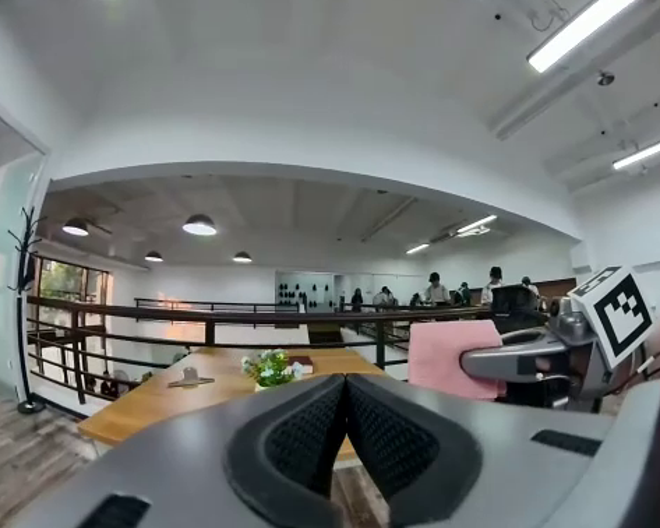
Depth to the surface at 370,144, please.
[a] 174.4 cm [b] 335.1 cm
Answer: a
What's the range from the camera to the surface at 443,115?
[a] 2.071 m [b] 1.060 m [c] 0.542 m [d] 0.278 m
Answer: a
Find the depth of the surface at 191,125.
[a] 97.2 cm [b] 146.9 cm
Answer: b
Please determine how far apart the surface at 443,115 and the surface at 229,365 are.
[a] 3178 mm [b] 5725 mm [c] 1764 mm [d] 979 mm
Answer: a
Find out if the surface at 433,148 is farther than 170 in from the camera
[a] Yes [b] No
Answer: b
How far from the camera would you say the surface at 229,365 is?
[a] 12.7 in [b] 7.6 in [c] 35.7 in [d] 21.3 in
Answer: c
